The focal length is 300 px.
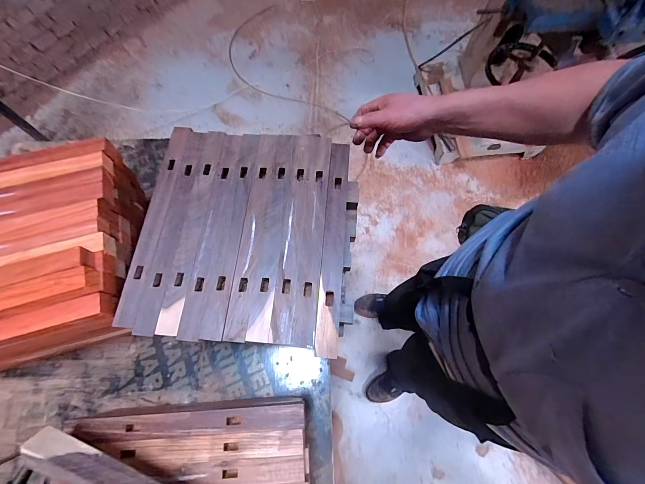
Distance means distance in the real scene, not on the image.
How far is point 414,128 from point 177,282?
16.34 inches

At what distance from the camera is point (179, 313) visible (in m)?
0.400

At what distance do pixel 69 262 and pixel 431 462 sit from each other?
1314mm

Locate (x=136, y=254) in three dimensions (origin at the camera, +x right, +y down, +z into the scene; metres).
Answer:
(-0.267, 0.018, 0.428)

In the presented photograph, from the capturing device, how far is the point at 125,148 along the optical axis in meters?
0.734

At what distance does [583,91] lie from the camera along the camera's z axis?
1.257ft

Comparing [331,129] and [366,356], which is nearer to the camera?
[366,356]

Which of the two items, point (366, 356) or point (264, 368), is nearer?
point (264, 368)

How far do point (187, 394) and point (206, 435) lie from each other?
0.179 m

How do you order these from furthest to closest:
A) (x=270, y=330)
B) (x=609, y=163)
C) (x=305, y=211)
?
(x=305, y=211)
(x=270, y=330)
(x=609, y=163)

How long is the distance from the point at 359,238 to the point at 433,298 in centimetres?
100.2

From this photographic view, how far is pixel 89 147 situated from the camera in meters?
0.489

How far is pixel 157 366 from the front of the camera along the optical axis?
56.4cm

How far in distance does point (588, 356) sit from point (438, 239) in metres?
1.238

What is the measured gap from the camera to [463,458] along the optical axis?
1.130 meters

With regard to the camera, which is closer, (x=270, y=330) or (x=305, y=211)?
(x=270, y=330)

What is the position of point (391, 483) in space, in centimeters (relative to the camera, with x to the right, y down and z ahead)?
(25.3, 88.5, 110.6)

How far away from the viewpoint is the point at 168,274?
0.418 m

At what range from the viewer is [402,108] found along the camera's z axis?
1.507ft

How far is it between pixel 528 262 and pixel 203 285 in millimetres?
382

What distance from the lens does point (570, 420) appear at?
0.224m

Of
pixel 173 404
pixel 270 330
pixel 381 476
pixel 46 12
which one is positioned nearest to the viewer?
pixel 270 330

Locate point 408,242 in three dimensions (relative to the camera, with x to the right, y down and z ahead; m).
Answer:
(0.405, 0.005, 1.440)
